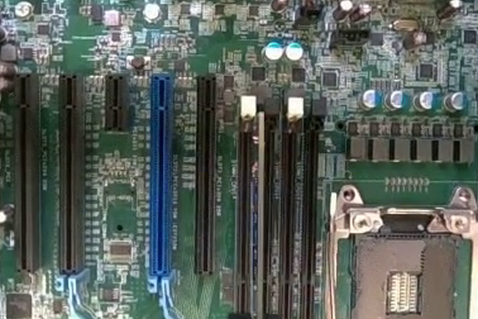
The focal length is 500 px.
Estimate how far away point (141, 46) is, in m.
0.230
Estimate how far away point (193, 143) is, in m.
0.232
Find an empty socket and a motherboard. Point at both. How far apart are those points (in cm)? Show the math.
Empty socket: pixel (406, 286), depth: about 23.7 cm
Motherboard: pixel (118, 197), depth: about 23.3 cm
Offset in the image plane: about 14.3 cm
Depth offset = 23.7 - 23.3 = 0.4 cm
Total distance = sqrt(offset in the image plane^2 + depth offset^2) = sqrt(14.3^2 + 0.4^2) = 14.3 cm
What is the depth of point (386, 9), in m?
0.232
